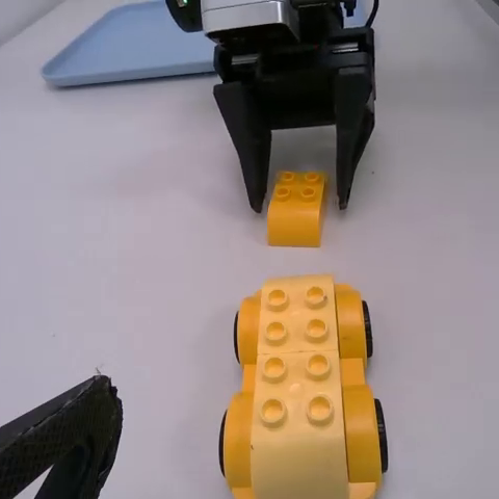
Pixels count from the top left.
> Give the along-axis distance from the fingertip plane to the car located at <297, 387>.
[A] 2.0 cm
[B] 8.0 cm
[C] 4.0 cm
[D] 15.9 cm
C
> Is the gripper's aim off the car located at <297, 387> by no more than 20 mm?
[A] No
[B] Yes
A
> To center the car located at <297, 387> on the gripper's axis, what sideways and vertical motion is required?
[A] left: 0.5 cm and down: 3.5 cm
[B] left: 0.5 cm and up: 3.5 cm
A
